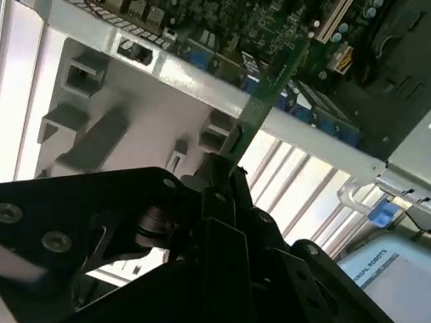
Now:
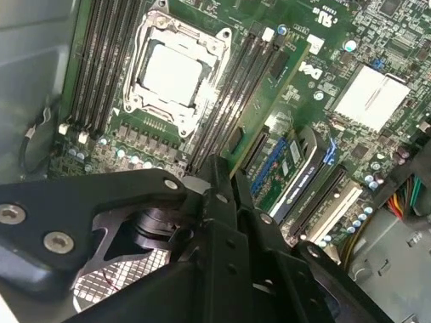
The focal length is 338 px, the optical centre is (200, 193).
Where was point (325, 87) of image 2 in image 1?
out of view
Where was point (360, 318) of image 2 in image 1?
on the gripper
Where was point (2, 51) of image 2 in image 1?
out of view
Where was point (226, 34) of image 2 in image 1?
out of view
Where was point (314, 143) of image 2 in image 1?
out of view
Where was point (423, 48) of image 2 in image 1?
out of view
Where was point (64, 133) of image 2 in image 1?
out of view
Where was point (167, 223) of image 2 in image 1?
moved
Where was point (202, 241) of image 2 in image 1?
on the gripper
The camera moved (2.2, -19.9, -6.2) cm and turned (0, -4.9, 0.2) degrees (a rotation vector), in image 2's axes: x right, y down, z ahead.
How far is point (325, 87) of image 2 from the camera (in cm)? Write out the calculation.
In image 1: out of view, so can't triangulate
Estimated depth ≈ 28.2 cm
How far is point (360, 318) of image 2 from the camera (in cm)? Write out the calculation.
In image 1: it moves with the camera, so can't triangulate
Estimated depth ≈ 10.1 cm
